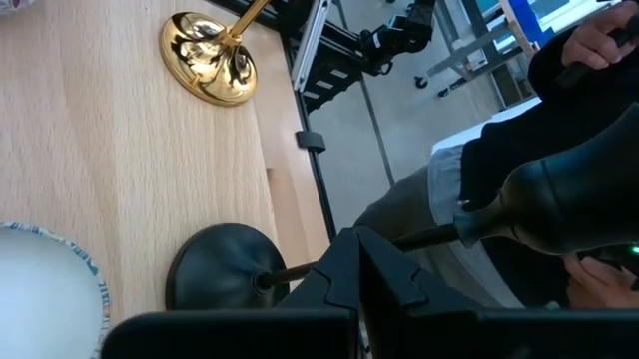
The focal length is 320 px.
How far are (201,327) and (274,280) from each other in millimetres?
117

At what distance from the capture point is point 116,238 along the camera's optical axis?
141 millimetres

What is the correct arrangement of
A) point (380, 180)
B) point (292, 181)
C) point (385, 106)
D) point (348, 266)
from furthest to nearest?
point (385, 106) > point (380, 180) > point (292, 181) > point (348, 266)

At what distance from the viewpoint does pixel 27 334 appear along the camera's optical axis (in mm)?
91

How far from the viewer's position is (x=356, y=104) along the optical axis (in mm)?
2391

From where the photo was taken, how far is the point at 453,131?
3588 millimetres

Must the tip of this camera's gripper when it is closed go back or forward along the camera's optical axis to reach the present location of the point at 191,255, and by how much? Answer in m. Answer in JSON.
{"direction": "forward", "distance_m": 0.045}

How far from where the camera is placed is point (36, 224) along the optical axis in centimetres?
12.3

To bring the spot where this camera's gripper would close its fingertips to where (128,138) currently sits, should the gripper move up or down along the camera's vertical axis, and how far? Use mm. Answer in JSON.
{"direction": "up", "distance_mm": 41}

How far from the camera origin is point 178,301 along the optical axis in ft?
0.474

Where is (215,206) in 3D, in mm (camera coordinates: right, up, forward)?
(-60, -14, 181)

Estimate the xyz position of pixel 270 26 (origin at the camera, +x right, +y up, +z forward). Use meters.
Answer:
(-0.085, 0.258, 0.529)

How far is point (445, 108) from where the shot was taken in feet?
11.927

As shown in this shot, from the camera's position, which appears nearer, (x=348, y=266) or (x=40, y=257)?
(x=348, y=266)

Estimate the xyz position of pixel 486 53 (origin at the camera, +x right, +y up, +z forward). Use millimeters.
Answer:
(1658, 1305, 3226)

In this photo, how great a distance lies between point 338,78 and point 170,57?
543 mm

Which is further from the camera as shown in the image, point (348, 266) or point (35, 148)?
point (35, 148)

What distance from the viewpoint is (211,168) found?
188 mm

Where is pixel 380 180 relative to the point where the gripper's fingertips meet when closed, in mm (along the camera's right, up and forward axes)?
(397, 31, 2131)

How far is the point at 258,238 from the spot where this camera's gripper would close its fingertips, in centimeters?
8.7

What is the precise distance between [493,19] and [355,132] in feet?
7.439

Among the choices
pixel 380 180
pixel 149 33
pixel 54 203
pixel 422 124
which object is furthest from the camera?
pixel 422 124

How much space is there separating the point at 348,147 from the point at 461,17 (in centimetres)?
244.2

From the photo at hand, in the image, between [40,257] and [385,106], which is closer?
[40,257]

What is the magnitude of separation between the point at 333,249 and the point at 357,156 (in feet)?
6.832

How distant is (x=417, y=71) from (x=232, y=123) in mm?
3646

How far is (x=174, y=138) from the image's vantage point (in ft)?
0.582
